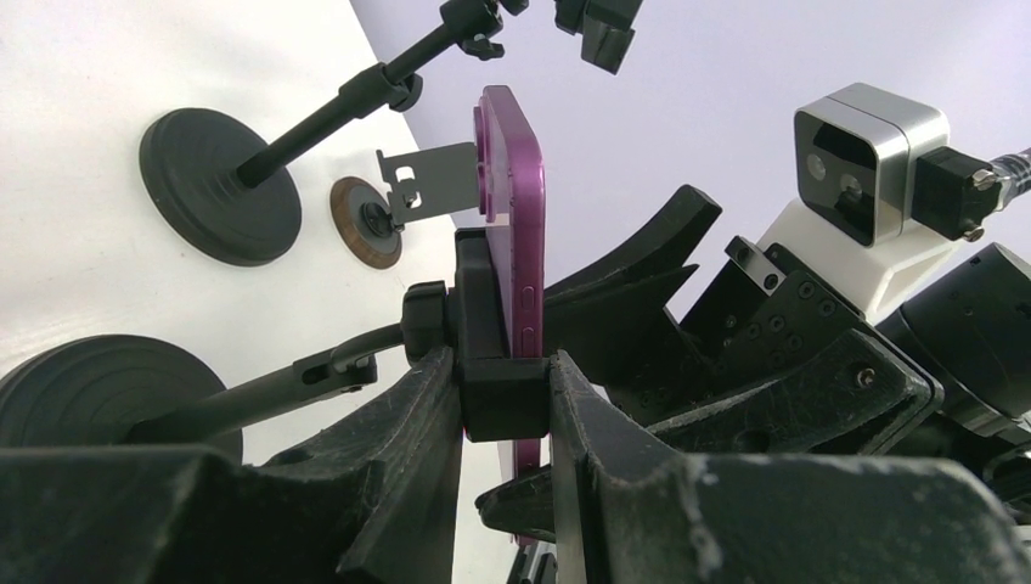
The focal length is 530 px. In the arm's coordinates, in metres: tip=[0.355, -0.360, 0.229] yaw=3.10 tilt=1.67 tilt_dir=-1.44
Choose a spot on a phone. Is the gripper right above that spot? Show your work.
Phone: at (510, 161)
Spot straight below the gripper: (60, 532)
Error right in the image ≈ -0.051 m, ignoring height (the point only appears right of the landing spot because of the viewpoint)
Error up in the image ≈ -0.001 m
Image right, in the arm's axes = (cos(yaw), sin(yaw)) = (cos(3.10), sin(3.10)) = (-0.999, 0.042)
Image up, in the arm's axes = (-sin(yaw), cos(yaw)) = (-0.042, -0.999)
Move = error right × image right + error up × image up = -0.051 × (-0.999, 0.042) + (-0.001) × (-0.042, -0.999) = (0.051, -0.001) m
Target = tip + move = (0.355, -0.360) + (0.051, -0.001) = (0.406, -0.361) m
Distance to move = √(0.051² + (-0.001)²) = 0.051 m
Lined up (within 0.02 m)? 0.051 ≥ 0.02, so no
